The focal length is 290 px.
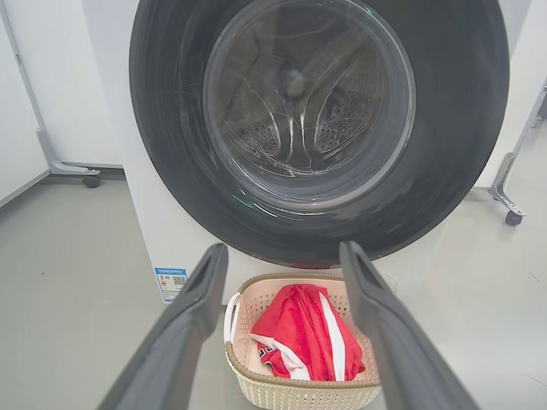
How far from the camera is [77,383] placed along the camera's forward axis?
445 millimetres

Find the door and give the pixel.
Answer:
(462, 111)

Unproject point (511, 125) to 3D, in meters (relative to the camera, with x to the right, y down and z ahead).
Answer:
(0.882, -0.298, 1.018)

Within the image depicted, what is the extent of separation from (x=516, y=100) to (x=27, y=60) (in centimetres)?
167.5

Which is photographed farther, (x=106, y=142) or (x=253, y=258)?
(x=106, y=142)

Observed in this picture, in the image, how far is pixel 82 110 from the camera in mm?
1014

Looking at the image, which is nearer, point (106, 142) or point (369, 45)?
point (369, 45)

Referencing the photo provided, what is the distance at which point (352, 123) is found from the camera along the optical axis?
476 millimetres

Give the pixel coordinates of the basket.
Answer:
(303, 396)

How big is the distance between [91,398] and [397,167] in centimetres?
60.5

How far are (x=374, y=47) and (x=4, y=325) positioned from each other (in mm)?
775

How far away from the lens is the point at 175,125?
1.462ft

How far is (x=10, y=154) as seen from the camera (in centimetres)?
94.6

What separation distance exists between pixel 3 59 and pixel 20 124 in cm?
20.3

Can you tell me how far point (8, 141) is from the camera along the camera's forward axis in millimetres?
934

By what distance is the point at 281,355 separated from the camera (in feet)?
1.537

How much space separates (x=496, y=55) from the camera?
30.2 cm

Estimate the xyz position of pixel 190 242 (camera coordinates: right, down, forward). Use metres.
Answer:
(-0.174, 0.081, 0.605)

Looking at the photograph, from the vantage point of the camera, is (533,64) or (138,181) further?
(533,64)
